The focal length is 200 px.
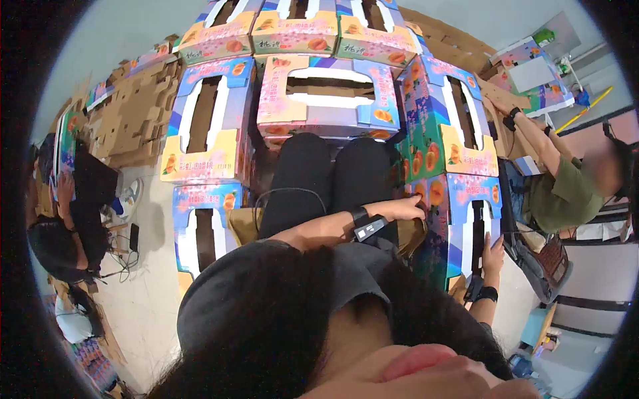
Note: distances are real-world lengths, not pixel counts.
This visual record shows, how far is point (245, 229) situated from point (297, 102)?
355 millimetres

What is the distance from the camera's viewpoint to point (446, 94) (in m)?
0.49

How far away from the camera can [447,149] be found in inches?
17.96

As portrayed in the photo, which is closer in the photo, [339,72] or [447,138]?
[447,138]

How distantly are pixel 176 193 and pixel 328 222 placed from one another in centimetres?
48.9

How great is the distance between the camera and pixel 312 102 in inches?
19.68

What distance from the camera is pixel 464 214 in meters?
0.45

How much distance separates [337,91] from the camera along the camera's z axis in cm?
59.6

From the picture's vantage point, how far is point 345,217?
441 millimetres

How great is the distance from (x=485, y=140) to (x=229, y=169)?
0.73 metres

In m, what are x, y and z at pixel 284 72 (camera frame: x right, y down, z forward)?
(-0.149, -0.359, 0.493)

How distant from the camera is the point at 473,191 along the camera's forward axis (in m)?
0.47

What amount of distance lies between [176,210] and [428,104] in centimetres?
81.3

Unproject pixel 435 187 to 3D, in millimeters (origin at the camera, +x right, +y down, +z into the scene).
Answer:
(267, -27, 502)

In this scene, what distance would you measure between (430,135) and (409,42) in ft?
1.08

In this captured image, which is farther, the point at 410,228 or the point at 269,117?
the point at 410,228

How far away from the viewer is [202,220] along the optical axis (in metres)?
0.51

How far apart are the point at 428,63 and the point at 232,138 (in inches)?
24.03

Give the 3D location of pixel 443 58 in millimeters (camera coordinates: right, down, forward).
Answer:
(717, -928, 986)

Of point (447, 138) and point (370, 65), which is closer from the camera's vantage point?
point (447, 138)

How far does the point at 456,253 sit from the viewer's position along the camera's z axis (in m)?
0.45
